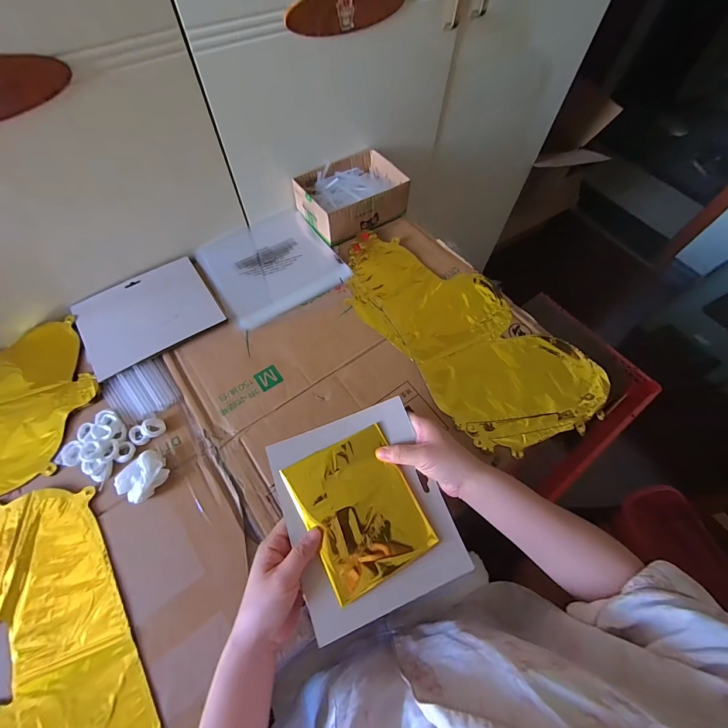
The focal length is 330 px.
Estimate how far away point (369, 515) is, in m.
0.350
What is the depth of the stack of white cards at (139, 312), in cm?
52.5
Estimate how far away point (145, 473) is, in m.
0.395
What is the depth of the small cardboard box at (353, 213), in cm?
63.2
